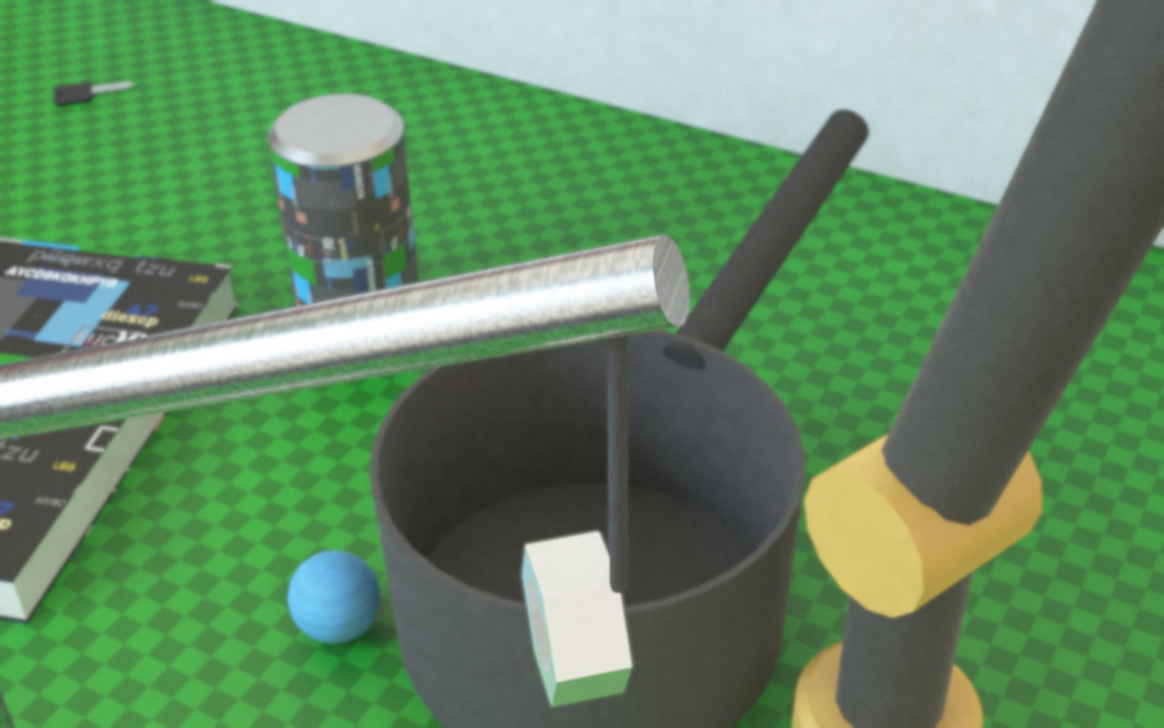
How far away from the viewer does the nut at (576, 619) sit? Reply in plain English.
=> The depth is 26.1 centimetres.
What distance separates the pot at (546, 479) from the camera? Reply in plain English.
=> Depth: 71.0 centimetres.
I need to know if the can at (344, 197) is closer than 100 centimetres to the camera. Return a boolean.
=> True
What's the depth of the ball at (334, 596) in this frame? Reply in plain English.
=> That's 62.3 centimetres.
What's the depth to point (411, 129)? Reply in plain English.
=> Roughly 98.2 centimetres.
From the camera's point of view, is point (698, 500) more than 91 centimetres away? Return a boolean.
=> False
Work out how far point (1077, 377) is from the camera's viewpoint. Reply in plain English.
=> Its depth is about 77.6 centimetres.
